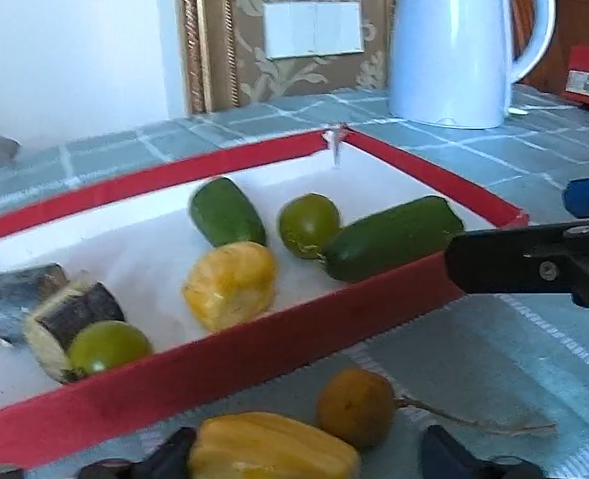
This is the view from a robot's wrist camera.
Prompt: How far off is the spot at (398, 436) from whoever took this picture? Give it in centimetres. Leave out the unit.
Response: 16.2

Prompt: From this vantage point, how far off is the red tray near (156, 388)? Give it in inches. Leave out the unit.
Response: 6.3

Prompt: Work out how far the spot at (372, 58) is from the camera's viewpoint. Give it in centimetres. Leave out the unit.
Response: 82.4

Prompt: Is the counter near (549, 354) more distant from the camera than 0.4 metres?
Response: no

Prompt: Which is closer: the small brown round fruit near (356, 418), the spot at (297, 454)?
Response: spot at (297, 454)

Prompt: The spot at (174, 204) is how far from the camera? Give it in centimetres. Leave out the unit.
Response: 33.2

